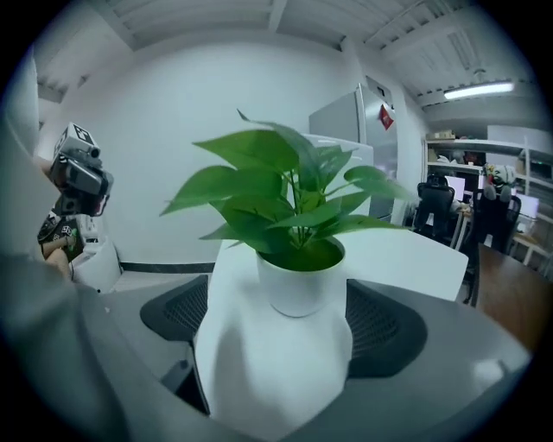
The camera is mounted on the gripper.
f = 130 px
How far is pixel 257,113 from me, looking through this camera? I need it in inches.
Maybe 37.8 inches.
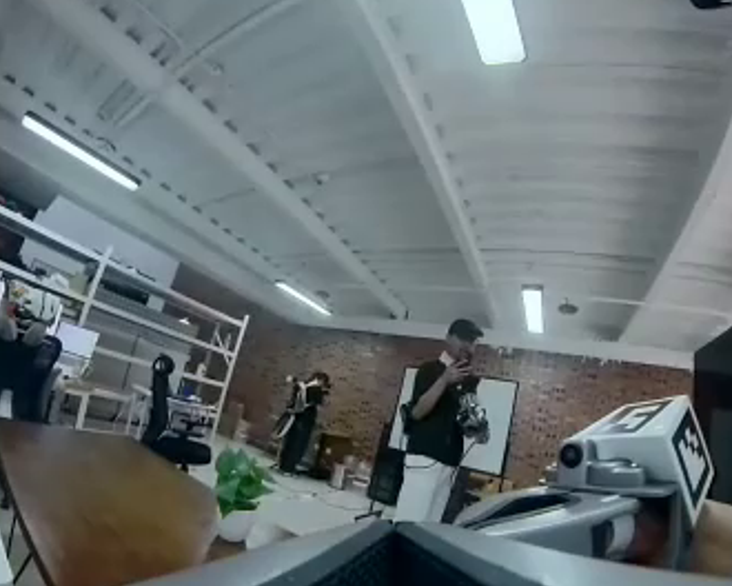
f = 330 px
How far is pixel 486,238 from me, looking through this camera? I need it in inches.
Maybe 123.1 inches.
